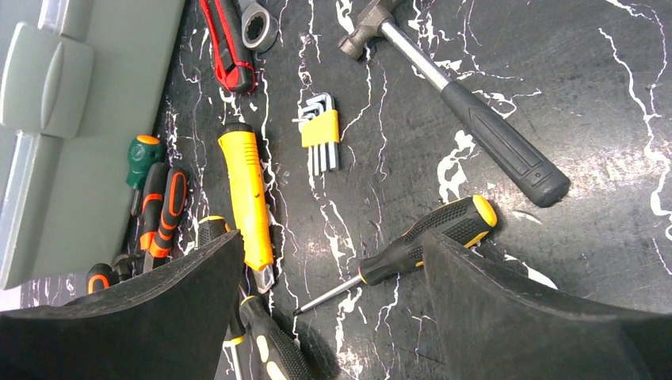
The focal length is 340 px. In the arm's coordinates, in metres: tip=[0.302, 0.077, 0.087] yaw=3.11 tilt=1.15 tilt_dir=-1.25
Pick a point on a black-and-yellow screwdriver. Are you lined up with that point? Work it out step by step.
Black-and-yellow screwdriver: pixel (465, 219)
Where the gripper would land, going straight down: (394, 239)
Gap right in the image ≈ 0.042 m
Gap up in the image ≈ 0.009 m
Image right, in the arm's axes = (cos(yaw), sin(yaw)) = (cos(3.11), sin(3.11)) = (-1.000, 0.032)
Image up, in the arm's axes = (-sin(yaw), cos(yaw)) = (-0.032, -1.000)
Move = gap right × image right + gap up × image up = 0.042 × (-1.000, 0.032) + 0.009 × (-0.032, -1.000) = (-0.042, -0.008) m
New position = tip + move = (0.302, 0.077) + (-0.042, -0.008) = (0.260, 0.069) m
Length of the move = √((-0.042)² + (-0.008)²) = 0.043 m
Lined up (within 0.02 m)? 0.043 ≥ 0.02, so no
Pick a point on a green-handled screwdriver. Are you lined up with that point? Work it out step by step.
Green-handled screwdriver: pixel (146, 150)
Where the gripper would land, going straight down: (394, 239)
Gap right in the image ≈ -0.279 m
Gap up in the image ≈ 0.099 m
Image right, in the arm's axes = (cos(yaw), sin(yaw)) = (cos(3.11), sin(3.11)) = (-1.000, 0.032)
Image up, in the arm's axes = (-sin(yaw), cos(yaw)) = (-0.032, -1.000)
Move = gap right × image right + gap up × image up = -0.279 × (-1.000, 0.032) + 0.099 × (-0.032, -1.000) = (0.276, -0.108) m
New position = tip + move = (0.302, 0.077) + (0.276, -0.108) = (0.578, -0.031) m
Length of the move = √(0.276² + (-0.108)²) = 0.296 m
Lined up (within 0.02 m)? 0.296 ≥ 0.02, so no
